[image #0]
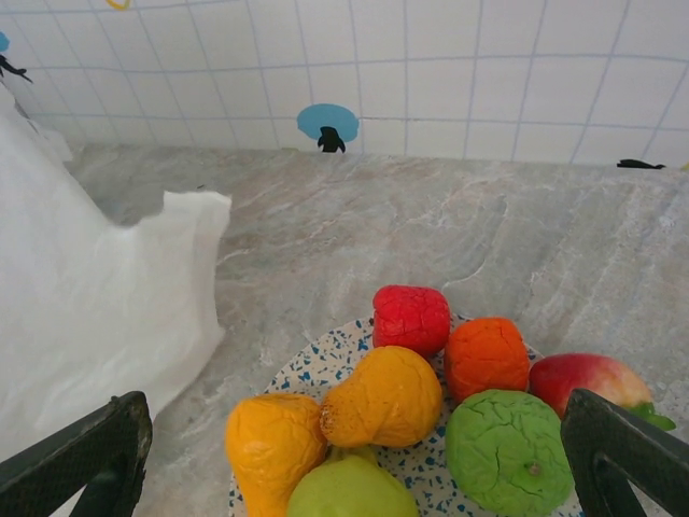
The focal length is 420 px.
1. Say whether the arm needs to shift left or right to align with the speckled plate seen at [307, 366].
Should be left.
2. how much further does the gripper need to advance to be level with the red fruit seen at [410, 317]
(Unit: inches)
It's 7.3 inches.
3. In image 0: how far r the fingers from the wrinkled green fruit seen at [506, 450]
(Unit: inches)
The gap is 6.4 inches.
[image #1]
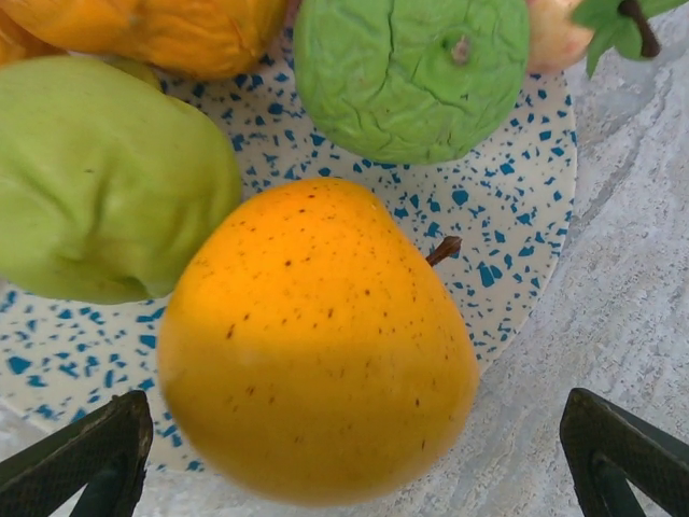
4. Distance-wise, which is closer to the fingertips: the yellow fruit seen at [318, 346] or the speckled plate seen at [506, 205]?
The yellow fruit is closer.
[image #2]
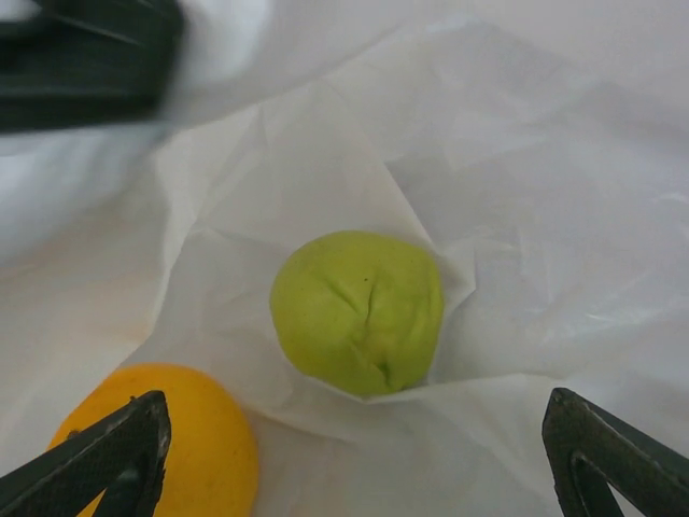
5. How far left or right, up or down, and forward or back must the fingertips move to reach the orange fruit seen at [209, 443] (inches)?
2.0 inches left, 1.8 inches down and 1.2 inches forward in the gripper frame.
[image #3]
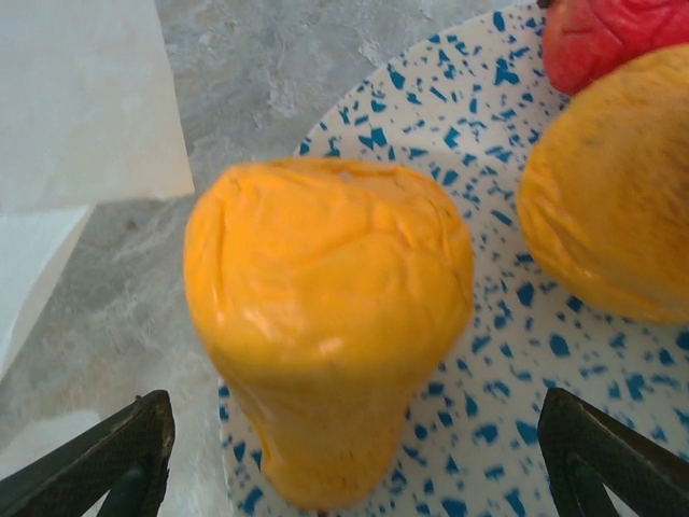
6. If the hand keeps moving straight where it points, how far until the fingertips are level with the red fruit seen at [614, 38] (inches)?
I'd say 2.1 inches.
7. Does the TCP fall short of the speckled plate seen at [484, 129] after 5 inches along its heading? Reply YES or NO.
NO
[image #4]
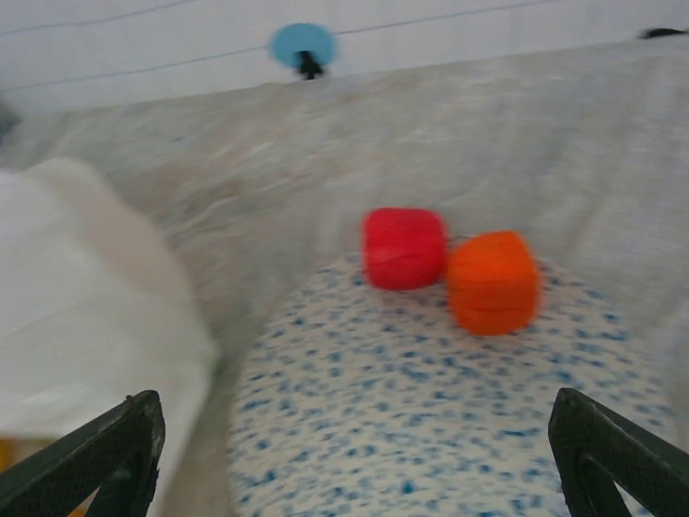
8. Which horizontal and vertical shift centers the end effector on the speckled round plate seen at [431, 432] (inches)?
1.8 inches right and 5.1 inches down in the gripper's own frame.
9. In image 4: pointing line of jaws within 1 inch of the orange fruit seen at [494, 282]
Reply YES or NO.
NO
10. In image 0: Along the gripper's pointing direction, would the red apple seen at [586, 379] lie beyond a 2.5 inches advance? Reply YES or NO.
YES
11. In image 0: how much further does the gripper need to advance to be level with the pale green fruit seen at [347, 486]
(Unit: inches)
3.0 inches from the fingertips.
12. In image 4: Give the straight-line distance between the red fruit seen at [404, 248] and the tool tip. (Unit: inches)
About 7.1 inches.
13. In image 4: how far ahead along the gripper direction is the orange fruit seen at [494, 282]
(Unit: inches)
5.4 inches ahead.
